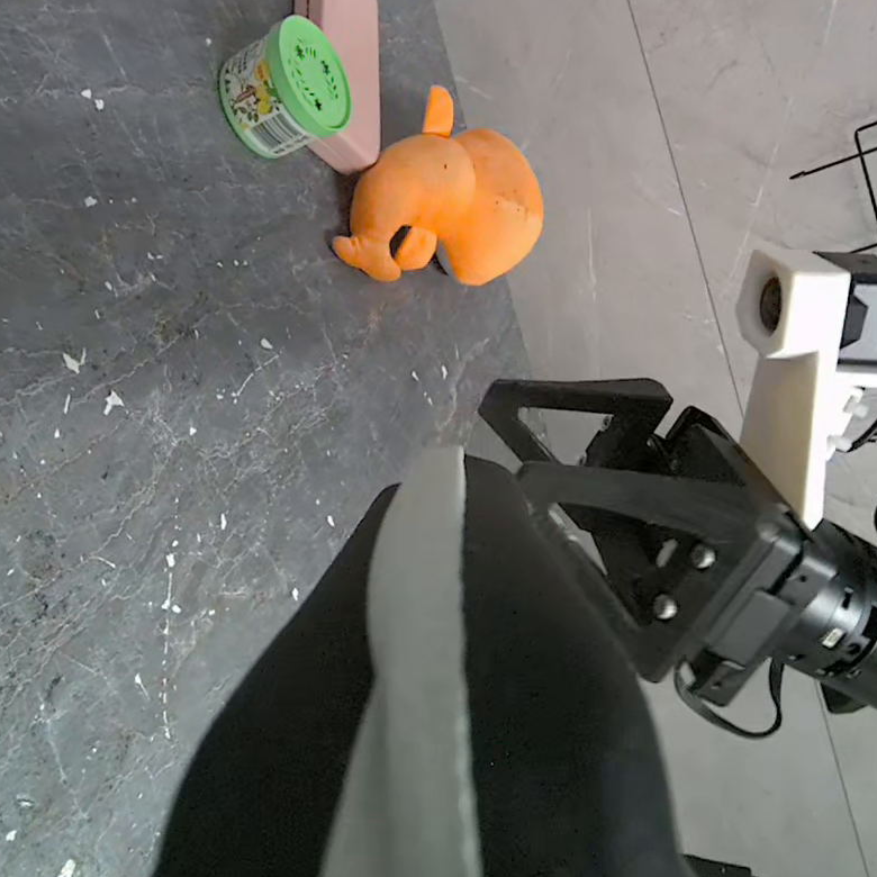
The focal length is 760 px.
[request] Please compare the green-lidded jar @ (282, 82) and the plush @ (448, 195) and say which is nearer to the camera.
[reply] green-lidded jar
[request] Planning a pinch grasp on the green-lidded jar @ (282, 82): how wide is it (mm)?
[reply] 80
